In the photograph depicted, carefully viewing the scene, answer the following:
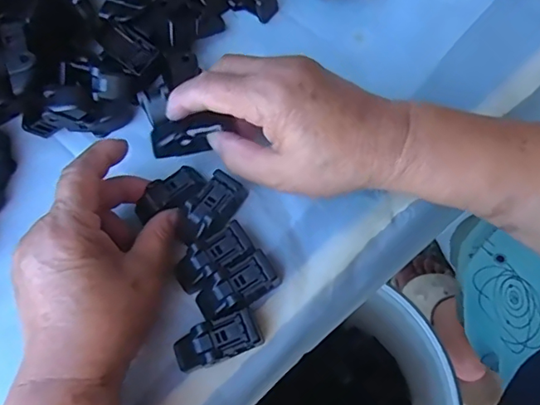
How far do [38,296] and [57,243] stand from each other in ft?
0.10

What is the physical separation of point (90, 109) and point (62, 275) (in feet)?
0.43

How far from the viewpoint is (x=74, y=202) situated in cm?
27.4

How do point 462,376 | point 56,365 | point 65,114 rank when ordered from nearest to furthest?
point 56,365, point 65,114, point 462,376

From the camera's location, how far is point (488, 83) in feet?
1.14

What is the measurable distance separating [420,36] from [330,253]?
0.17m

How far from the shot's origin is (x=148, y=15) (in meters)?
0.37

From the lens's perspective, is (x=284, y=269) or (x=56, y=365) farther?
(x=284, y=269)

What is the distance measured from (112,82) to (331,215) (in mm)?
169

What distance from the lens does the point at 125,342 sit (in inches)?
10.48

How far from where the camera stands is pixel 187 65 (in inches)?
13.92

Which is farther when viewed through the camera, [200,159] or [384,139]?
[200,159]

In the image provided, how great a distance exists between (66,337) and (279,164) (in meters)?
0.14

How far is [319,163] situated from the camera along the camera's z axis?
0.901 ft

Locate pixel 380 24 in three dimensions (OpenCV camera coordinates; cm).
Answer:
(8.0, -12.9, 37.0)

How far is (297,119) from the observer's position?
26.8 cm

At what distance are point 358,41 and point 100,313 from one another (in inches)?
9.85

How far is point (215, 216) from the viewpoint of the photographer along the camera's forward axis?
317 mm

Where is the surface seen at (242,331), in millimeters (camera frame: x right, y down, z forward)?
(-15, 73, 293)

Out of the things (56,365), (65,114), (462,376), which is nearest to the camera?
(56,365)

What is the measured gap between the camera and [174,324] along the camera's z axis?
31.2cm

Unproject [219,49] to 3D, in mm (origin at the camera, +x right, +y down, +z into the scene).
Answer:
(-36, -111, 380)

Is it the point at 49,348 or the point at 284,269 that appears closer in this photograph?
the point at 49,348
